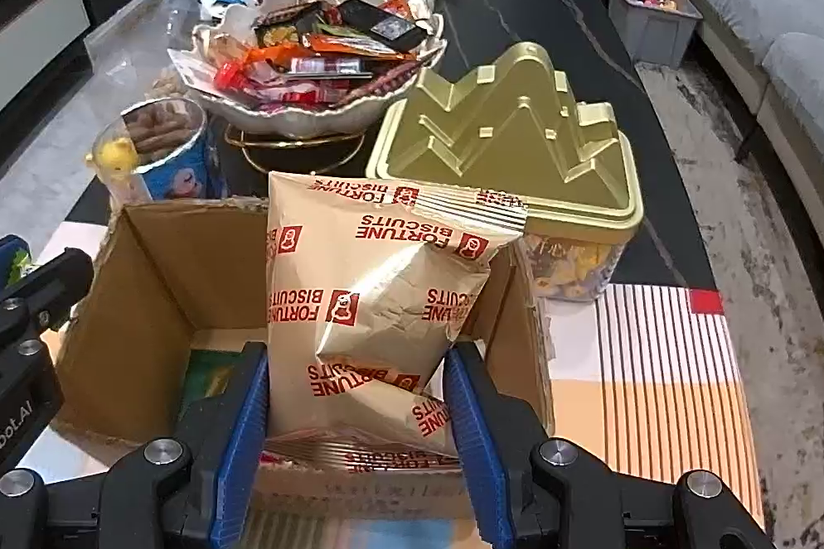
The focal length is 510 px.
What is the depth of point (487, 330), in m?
0.321
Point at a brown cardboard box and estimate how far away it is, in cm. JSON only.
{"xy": [178, 269], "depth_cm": 33.6}
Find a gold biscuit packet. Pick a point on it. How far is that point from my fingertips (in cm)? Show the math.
Where the fingertips would meet: pixel (363, 358), depth ≈ 12.9 cm
Gold biscuit packet: pixel (376, 269), depth ≈ 10.9 cm
Forward = object depth - fingertip depth = 10.9 - 12.9 = -2.0 cm
Right of the fingertips ≈ 0.3 cm
Down from the fingertips ≈ -2.5 cm
Total distance = sqrt(forward^2 + right^2 + down^2) = sqrt((-2.0)^2 + 0.3^2 + (-2.5)^2) = 3.2 cm
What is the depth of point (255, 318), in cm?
37.5
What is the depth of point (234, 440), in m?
0.081
